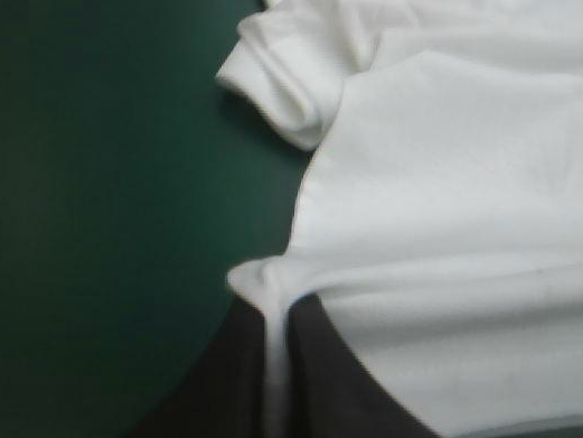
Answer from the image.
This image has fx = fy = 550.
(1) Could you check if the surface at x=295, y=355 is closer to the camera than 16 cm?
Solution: yes
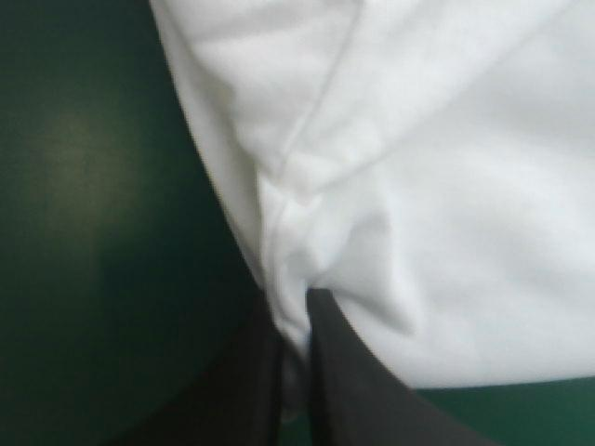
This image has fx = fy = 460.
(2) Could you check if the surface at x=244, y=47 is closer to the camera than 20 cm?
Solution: yes
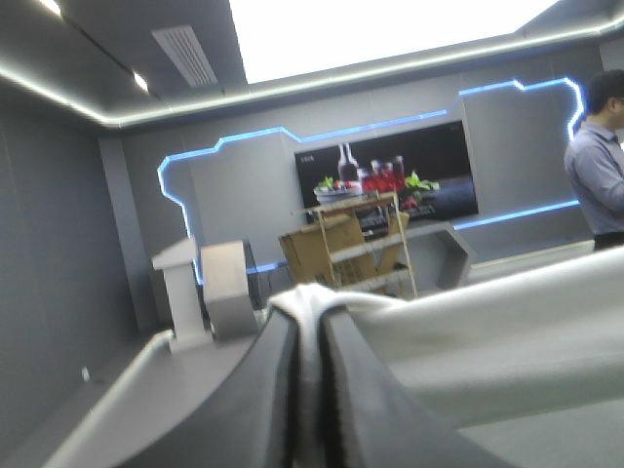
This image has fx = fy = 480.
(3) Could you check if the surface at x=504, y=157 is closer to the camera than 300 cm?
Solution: no
